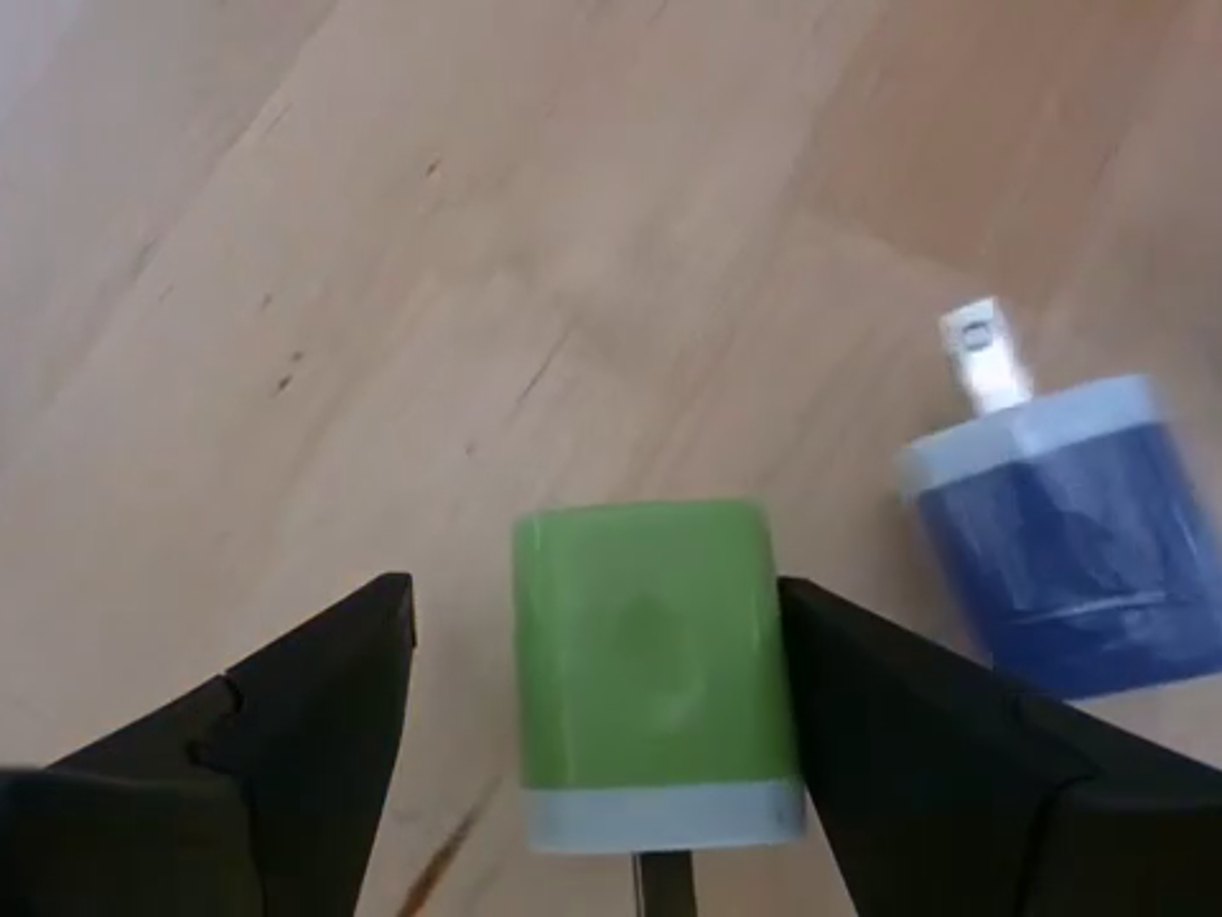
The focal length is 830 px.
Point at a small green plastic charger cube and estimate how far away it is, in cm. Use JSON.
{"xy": [653, 668], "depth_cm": 9.0}
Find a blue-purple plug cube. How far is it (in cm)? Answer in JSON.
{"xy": [1078, 520], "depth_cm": 9.7}
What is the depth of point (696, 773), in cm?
8.7
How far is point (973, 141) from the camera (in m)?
0.143
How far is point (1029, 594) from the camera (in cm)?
9.6
